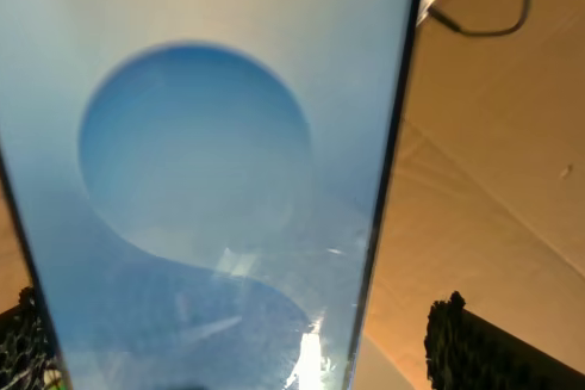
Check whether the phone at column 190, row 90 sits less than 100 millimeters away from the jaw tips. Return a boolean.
True
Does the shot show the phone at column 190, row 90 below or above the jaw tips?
Above
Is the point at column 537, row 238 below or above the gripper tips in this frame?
Above
